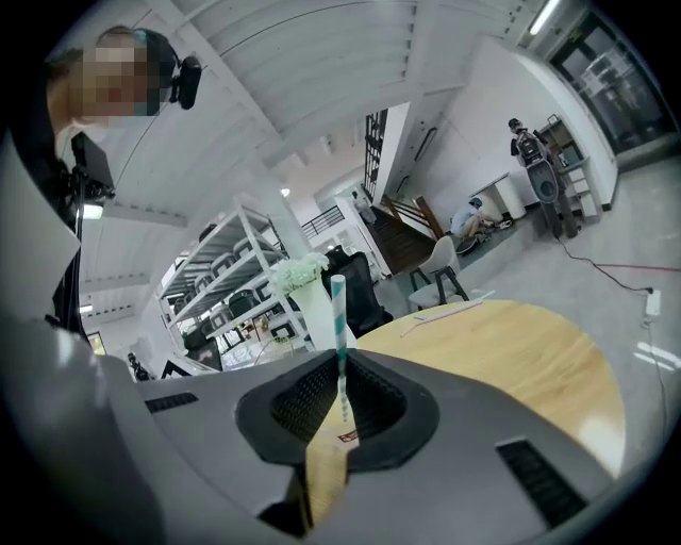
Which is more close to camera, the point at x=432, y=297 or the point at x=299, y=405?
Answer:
In this photo, of the point at x=432, y=297 and the point at x=299, y=405, the one closer to the camera is the point at x=299, y=405.
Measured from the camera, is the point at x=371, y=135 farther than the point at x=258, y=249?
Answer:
Yes
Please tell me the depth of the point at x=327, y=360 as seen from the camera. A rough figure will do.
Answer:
In camera coordinates, the point at x=327, y=360 has a depth of 91 millimeters.
